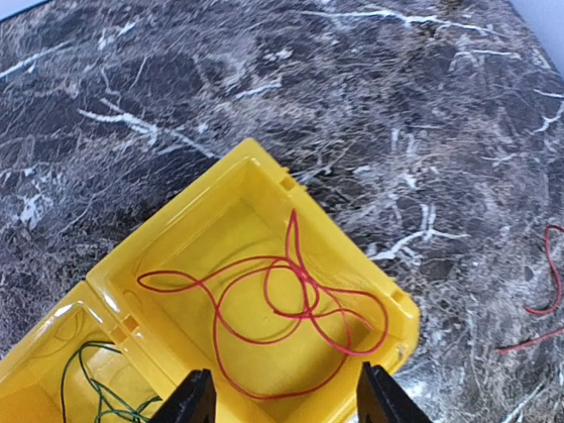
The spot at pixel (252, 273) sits 24.6 centimetres from the camera.
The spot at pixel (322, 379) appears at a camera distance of 23.6 centimetres.
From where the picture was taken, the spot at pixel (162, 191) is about 25.3 centimetres away.
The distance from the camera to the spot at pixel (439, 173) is 29.9 centimetres.
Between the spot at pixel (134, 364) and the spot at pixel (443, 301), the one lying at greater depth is the spot at pixel (443, 301).
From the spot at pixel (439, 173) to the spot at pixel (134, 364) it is 28.8 centimetres.
